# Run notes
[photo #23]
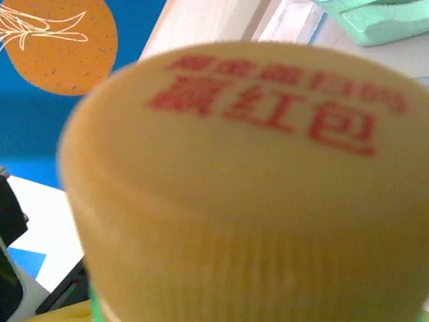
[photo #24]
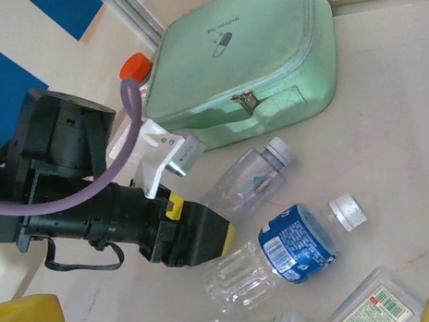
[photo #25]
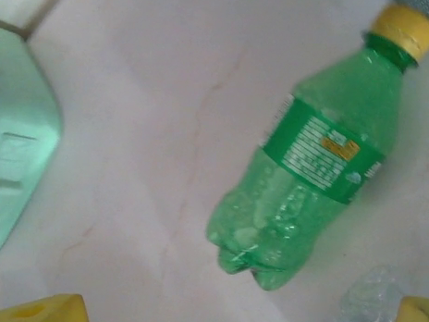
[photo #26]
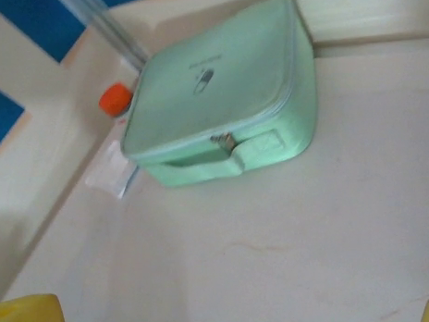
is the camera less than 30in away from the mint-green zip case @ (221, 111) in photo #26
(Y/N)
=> Y
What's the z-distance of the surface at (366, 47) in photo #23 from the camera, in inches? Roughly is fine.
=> 15in
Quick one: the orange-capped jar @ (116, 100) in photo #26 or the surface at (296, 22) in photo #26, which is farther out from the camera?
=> the orange-capped jar @ (116, 100) in photo #26
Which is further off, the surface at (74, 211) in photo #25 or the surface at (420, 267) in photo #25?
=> the surface at (74, 211) in photo #25
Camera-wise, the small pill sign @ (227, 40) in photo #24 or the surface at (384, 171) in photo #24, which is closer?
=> the surface at (384, 171) in photo #24
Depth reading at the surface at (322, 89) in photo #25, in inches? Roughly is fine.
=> 7in
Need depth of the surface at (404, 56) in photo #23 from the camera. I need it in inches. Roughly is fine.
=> 13in
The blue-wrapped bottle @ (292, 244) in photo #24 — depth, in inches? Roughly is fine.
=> 12in
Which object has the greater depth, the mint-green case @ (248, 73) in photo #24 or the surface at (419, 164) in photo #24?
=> the mint-green case @ (248, 73) in photo #24
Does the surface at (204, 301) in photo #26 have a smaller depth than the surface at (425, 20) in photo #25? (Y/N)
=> N
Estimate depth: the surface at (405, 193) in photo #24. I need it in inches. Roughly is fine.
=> 13in
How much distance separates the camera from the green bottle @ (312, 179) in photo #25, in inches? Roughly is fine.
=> 7in
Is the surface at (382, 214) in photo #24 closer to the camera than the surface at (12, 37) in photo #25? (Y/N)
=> Y
